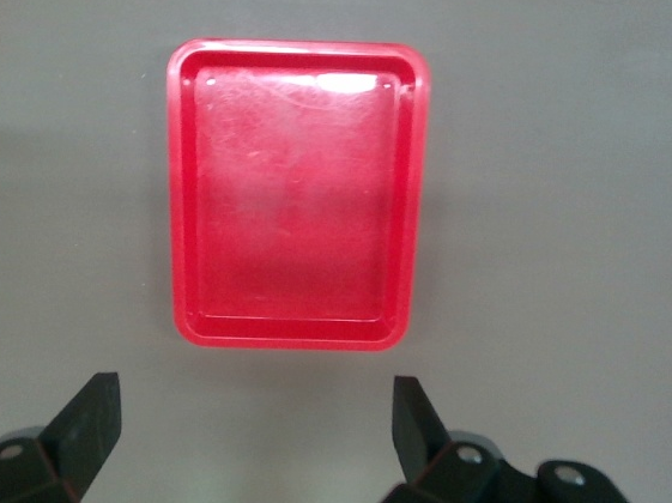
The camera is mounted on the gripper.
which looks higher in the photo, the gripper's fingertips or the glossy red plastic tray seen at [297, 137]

the glossy red plastic tray seen at [297, 137]

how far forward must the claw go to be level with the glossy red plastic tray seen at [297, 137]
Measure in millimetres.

about 354 mm

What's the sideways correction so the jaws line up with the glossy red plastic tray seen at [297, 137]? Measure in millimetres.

right 21 mm

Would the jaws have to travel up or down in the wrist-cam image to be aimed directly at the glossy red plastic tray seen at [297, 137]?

up

